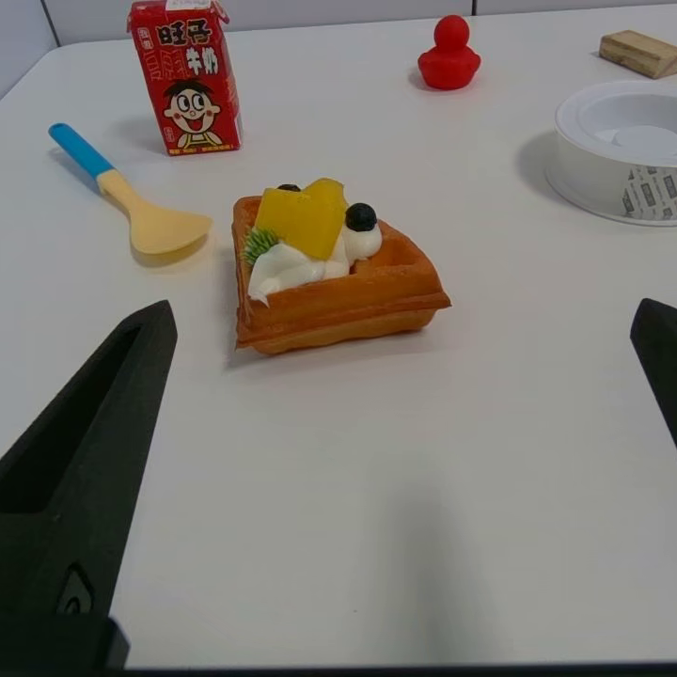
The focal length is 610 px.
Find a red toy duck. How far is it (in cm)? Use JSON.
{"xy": [451, 62], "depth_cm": 43.6}
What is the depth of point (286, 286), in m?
0.234
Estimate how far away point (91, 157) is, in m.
0.366
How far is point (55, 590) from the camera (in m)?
0.068
